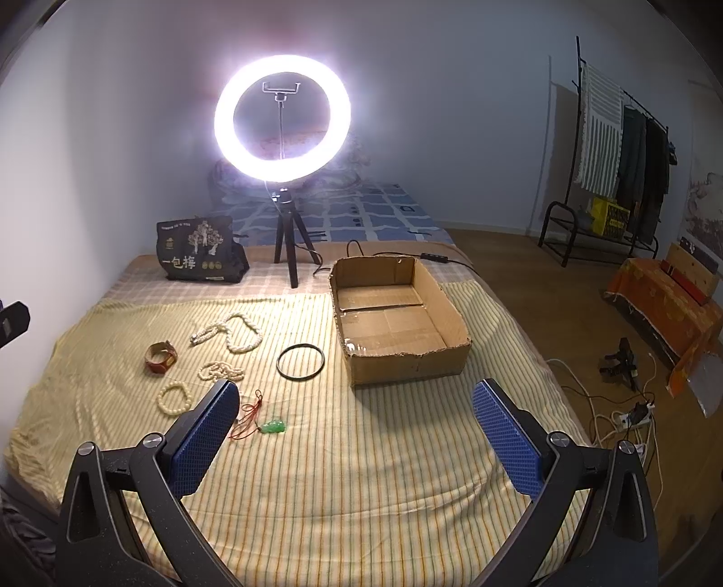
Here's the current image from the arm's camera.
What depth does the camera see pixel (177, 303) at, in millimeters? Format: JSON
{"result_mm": 495}
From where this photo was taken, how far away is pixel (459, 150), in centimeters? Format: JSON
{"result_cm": 157.1}
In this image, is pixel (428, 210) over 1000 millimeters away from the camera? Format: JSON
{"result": true}
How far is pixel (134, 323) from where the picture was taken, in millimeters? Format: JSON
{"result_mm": 431}
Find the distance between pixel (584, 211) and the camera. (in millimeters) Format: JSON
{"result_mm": 1431}
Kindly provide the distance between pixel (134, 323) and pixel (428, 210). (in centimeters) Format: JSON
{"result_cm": 181.2}
